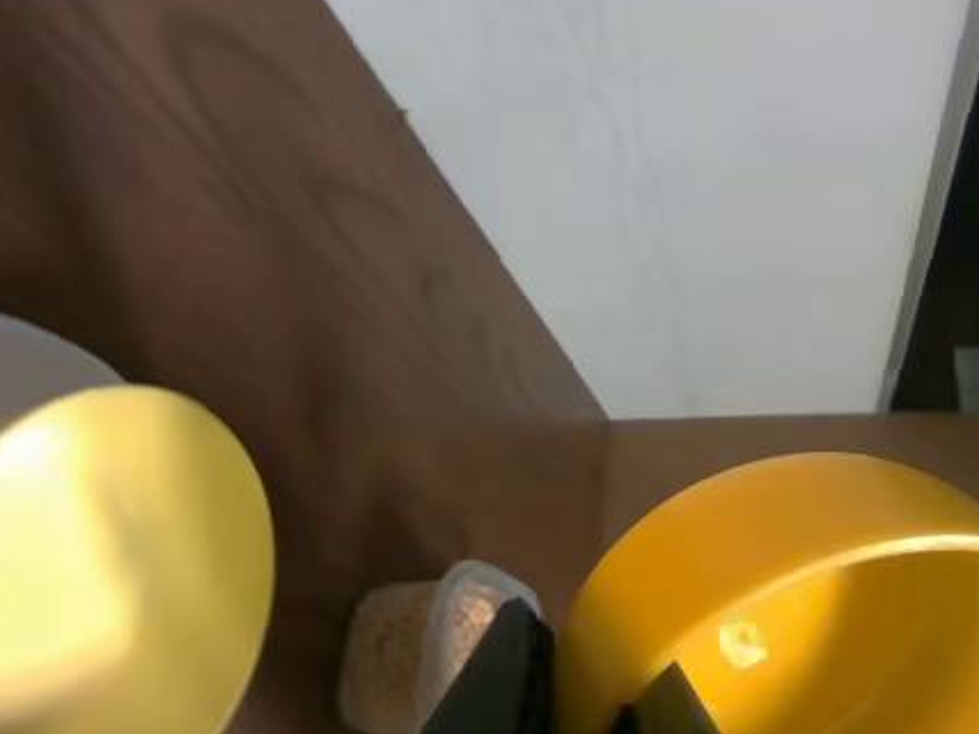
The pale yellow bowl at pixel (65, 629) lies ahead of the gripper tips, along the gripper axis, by 101 millimeters.
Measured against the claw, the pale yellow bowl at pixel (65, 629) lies left.
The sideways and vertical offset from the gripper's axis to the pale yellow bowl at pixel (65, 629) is 160 millimeters left and 99 millimeters down.
